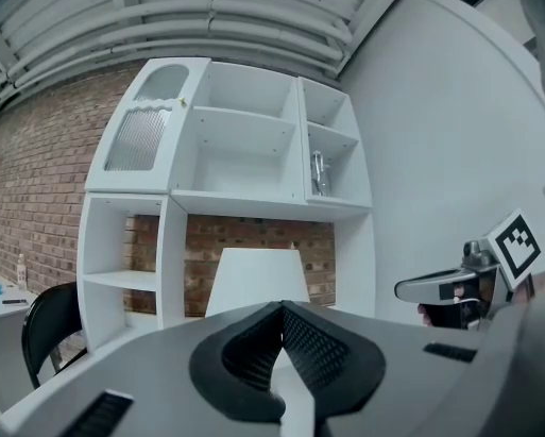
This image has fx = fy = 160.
Need to know if the spot at pixel (414,284) is further from the camera than the spot at pixel (399,138).
no
Distance between the spot at pixel (193,200) and the spot at pixel (252,136) please
(in centimeters) Use a full sentence.
A string stretched from the spot at pixel (193,200) to the spot at pixel (252,136) would measure 36.4 centimeters.
is the spot at pixel (252,136) behind the spot at pixel (193,200) depth-wise
yes
What's the z-distance of the spot at pixel (276,136) from the camera? (in centimeters) Use a full sentence.
From where the picture was taken, the spot at pixel (276,136) is about 62.1 centimeters away.
distance camera the spot at pixel (282,134)
(in centimeters) Use a full sentence.
The range from the camera to the spot at pixel (282,134) is 60.7 centimeters.
How far off is the spot at pixel (250,87) from whoever took this picture? (in centimeters) Use a full sentence.
The distance between the lens and the spot at pixel (250,87) is 65.2 centimeters.
